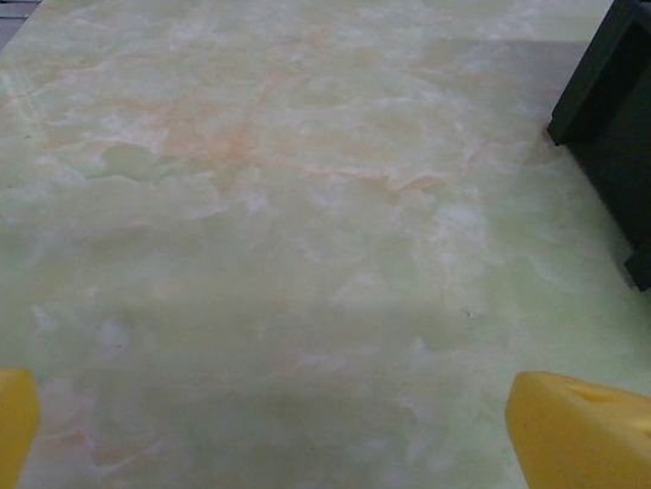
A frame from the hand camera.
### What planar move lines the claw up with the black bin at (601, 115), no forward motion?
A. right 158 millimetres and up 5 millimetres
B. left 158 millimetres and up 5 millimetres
A. right 158 millimetres and up 5 millimetres

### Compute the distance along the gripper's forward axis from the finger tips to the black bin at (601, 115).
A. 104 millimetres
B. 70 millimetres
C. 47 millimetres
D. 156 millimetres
D. 156 millimetres

